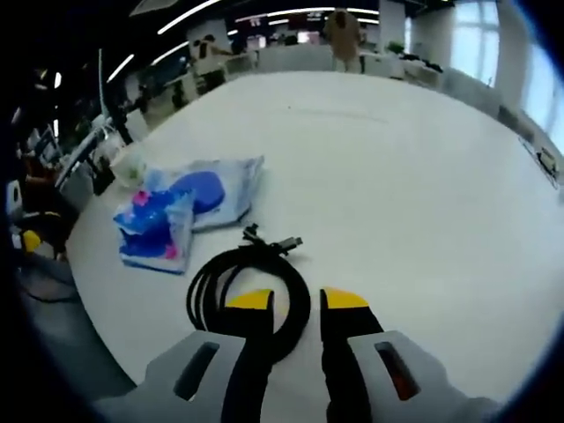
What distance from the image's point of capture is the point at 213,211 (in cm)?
20.8

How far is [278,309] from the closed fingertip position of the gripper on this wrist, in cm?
4.0

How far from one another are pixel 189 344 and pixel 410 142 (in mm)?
386

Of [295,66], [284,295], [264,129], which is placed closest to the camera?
[284,295]

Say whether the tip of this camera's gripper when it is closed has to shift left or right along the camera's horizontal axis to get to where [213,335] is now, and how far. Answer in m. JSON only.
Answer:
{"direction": "left", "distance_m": 0.040}

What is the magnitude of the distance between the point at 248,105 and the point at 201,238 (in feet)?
1.385

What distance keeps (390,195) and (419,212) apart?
4.3 centimetres

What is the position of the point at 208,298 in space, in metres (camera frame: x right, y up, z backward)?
(-0.071, -0.080, -0.140)

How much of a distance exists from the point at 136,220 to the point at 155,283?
0.298ft

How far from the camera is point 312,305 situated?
0.140 metres

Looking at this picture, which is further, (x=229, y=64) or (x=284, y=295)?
(x=229, y=64)

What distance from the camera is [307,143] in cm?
29.2

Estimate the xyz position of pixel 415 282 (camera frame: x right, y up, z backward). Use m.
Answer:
(0.118, -0.071, -0.136)

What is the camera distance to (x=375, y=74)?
6.753 feet

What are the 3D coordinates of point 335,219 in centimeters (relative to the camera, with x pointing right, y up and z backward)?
(4.8, -1.3, -19.3)

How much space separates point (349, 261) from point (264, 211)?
0.351 ft

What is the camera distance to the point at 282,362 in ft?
0.361

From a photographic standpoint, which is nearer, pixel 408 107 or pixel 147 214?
pixel 147 214

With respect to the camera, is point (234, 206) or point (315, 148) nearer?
point (234, 206)

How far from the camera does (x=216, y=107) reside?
1.657 ft

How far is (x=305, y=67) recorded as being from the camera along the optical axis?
2.747ft

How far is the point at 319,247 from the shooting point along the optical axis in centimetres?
17.5

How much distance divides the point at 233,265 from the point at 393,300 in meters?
0.149

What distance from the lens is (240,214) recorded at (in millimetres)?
192

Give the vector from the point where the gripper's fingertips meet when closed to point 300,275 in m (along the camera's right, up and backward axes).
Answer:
(-0.002, -0.001, -0.020)

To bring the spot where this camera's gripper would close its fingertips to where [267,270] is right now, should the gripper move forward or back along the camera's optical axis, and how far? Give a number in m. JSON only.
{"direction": "forward", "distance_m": 0.037}

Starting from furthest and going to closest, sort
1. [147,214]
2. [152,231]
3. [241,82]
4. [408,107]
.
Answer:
[241,82] > [408,107] > [147,214] > [152,231]
